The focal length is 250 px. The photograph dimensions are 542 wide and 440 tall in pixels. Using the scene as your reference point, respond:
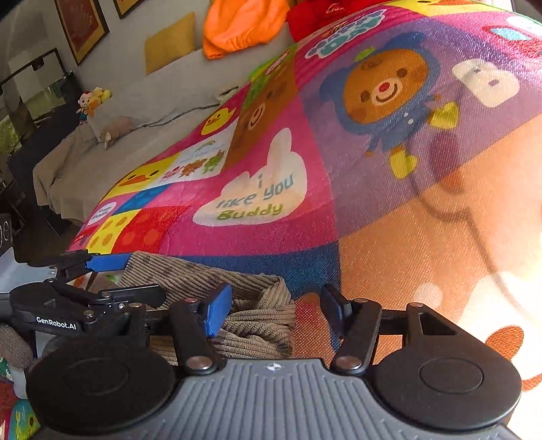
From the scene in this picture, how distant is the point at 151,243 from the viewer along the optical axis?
0.881 ft

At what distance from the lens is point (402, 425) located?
0.033 metres

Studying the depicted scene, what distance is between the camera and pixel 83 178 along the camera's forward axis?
3.139 feet

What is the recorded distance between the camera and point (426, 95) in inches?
5.27

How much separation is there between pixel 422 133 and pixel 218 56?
0.914 metres

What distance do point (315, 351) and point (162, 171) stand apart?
1.757 feet

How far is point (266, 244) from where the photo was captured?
0.732 feet

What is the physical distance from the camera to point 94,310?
0.130m

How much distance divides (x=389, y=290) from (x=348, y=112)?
0.152m

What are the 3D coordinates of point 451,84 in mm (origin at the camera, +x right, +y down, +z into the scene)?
(119, -98, 118)

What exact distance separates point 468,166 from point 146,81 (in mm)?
1477

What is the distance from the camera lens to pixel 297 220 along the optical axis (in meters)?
0.227

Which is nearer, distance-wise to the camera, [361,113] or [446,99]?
[446,99]

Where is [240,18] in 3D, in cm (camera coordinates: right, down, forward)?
(-12.0, -75.6, 67.0)

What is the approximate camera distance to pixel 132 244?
0.913 feet

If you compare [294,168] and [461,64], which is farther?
[294,168]

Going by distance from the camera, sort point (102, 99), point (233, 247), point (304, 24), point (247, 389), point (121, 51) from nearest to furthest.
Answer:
point (247, 389), point (233, 247), point (304, 24), point (121, 51), point (102, 99)

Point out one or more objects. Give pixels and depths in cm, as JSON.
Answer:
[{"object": "sofa", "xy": [112, 149], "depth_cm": 106.0}, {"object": "orange cloth", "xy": [244, 26], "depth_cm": 67.5}]
